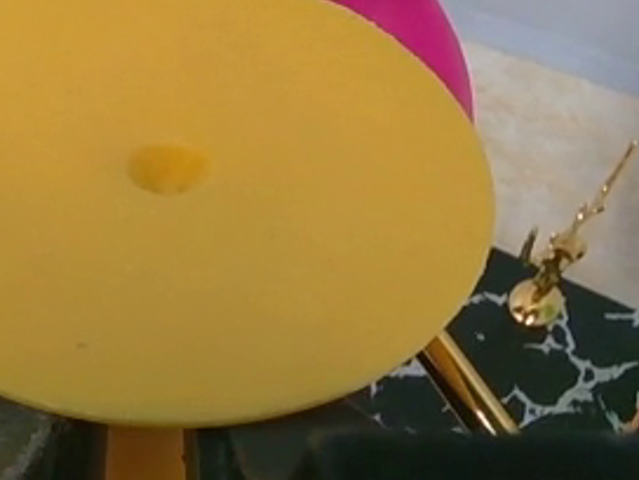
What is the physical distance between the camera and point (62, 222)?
9.5cm

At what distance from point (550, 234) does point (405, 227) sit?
42.6cm

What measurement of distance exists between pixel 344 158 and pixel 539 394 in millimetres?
341

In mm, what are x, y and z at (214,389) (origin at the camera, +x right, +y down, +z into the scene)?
(-10, 14, 86)

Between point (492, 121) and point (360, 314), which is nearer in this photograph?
point (360, 314)

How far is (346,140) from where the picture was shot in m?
0.11

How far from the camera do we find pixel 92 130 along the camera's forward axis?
105mm

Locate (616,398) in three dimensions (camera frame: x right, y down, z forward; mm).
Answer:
(128, 68, 434)

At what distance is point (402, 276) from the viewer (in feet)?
0.32

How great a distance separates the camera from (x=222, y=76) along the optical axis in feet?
0.38

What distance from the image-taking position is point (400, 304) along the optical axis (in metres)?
0.10

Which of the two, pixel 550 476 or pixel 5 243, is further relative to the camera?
pixel 5 243

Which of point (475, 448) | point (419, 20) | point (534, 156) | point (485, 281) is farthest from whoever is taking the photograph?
point (534, 156)

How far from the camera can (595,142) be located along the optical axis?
565mm

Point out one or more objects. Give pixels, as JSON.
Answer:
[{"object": "matte orange wine glass", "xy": [151, 182]}]

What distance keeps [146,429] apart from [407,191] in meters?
0.04

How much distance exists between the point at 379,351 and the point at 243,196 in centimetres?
2.4

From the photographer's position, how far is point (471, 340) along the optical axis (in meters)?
0.44
